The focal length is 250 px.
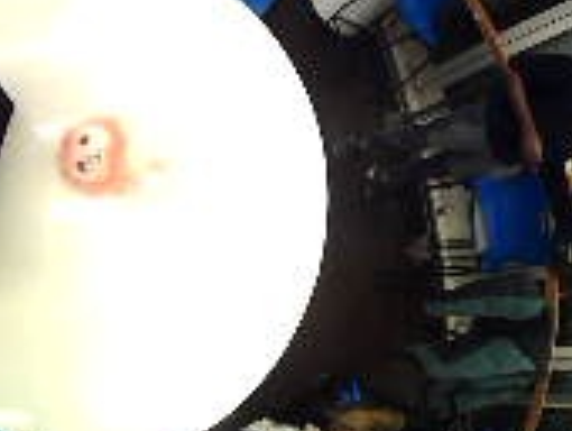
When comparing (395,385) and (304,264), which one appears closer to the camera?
(304,264)

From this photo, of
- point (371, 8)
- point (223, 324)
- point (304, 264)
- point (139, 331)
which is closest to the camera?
point (139, 331)

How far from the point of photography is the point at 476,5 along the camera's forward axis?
105.3 cm

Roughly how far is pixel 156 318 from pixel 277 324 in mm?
218

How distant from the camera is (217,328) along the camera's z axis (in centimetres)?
41.3

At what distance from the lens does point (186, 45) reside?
1.376 ft

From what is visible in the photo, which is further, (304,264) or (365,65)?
(365,65)

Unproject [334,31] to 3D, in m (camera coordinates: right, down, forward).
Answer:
(0.418, -1.576, 1.797)

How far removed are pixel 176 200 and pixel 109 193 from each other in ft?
0.357

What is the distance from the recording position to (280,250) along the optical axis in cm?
49.1

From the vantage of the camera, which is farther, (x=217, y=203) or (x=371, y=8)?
(x=371, y=8)

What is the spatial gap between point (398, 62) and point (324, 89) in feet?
4.677

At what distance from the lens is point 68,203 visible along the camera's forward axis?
0.313 meters

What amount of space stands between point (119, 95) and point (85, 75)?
0.079 m

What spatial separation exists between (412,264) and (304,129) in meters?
1.782

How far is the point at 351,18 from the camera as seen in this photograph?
5.206 feet

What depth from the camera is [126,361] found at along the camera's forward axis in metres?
0.332

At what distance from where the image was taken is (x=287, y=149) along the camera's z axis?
1.713 feet

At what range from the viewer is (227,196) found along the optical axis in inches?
17.54

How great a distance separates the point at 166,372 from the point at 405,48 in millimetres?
3216

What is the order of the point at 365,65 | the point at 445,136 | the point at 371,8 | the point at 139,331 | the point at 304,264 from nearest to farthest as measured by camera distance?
the point at 139,331
the point at 304,264
the point at 445,136
the point at 371,8
the point at 365,65

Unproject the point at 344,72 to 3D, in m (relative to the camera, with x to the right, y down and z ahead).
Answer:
(0.475, -1.144, 1.788)

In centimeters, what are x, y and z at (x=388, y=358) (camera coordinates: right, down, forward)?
(73.4, 107.4, 165.5)
